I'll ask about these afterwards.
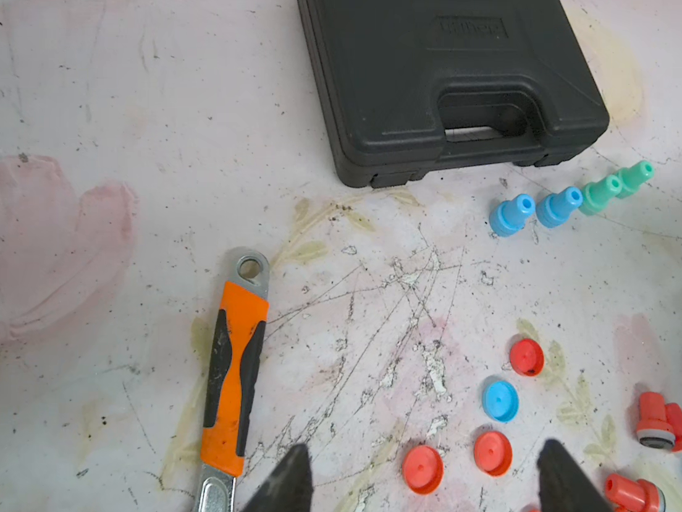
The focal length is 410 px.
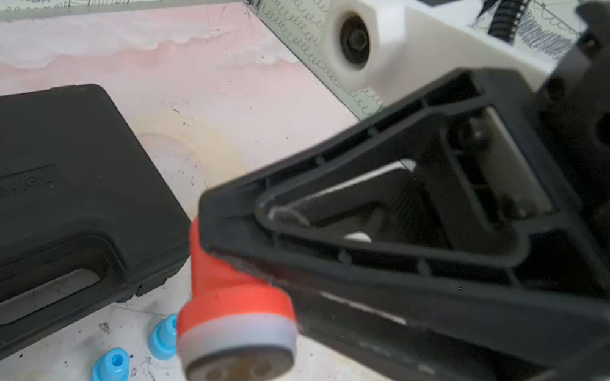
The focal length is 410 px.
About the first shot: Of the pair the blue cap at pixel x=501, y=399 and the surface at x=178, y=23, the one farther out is the surface at x=178, y=23.
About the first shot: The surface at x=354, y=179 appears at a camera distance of 0.301m.
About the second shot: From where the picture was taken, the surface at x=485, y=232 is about 0.095m away.
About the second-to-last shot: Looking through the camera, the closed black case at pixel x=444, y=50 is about 0.295m away.
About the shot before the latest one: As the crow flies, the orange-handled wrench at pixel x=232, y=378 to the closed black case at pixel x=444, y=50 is 0.252m.
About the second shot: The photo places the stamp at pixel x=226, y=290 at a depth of 0.085m.
